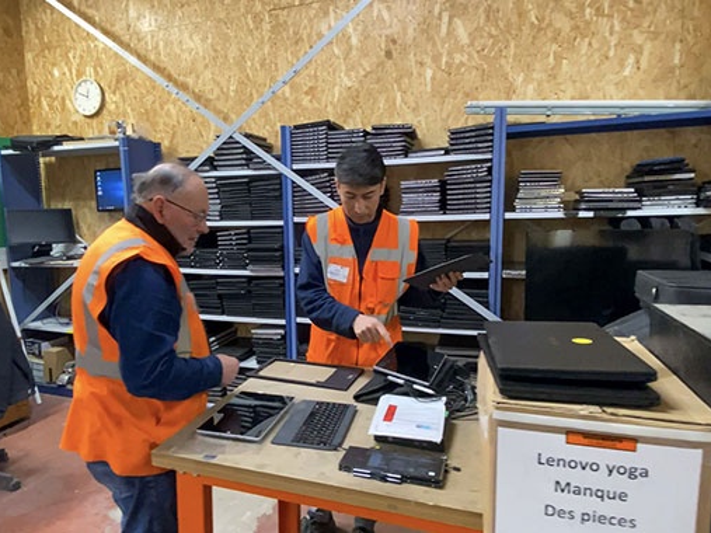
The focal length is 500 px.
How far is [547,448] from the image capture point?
2.87 ft

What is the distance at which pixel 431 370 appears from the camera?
166 centimetres

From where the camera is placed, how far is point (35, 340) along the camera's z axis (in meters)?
3.98

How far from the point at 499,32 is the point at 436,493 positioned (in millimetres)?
2895

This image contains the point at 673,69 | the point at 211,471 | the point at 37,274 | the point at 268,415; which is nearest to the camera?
the point at 211,471

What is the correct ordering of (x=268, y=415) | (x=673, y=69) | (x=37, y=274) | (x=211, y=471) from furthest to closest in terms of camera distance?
(x=37, y=274) > (x=673, y=69) > (x=268, y=415) > (x=211, y=471)

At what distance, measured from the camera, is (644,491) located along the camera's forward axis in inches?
33.2

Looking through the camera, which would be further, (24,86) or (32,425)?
(24,86)

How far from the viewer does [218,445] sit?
124cm

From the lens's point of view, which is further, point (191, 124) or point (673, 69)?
point (191, 124)

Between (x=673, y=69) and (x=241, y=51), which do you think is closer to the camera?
(x=673, y=69)

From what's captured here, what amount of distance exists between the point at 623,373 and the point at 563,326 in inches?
14.1

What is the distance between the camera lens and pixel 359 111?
3.41m

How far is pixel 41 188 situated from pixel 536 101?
154 inches

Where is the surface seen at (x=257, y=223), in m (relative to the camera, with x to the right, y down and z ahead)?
(-0.67, -0.29, 3.32)

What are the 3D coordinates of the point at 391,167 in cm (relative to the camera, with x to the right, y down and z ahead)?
(24, -66, 334)

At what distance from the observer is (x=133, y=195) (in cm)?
141

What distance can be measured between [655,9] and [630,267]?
58.2 inches

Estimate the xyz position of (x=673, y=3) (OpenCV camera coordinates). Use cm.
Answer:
(175, -146, 286)

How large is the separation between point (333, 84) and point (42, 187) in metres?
2.71

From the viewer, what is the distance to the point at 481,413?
1118mm

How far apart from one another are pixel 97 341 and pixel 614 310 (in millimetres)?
2502

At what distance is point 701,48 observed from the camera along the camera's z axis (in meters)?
2.85
